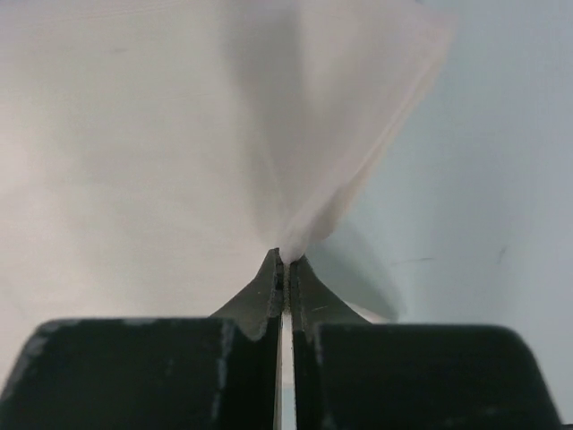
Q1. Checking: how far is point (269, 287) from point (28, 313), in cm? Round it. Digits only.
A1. 21

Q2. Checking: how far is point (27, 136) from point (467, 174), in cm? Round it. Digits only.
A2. 22

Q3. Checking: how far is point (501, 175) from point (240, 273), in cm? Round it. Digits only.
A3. 15

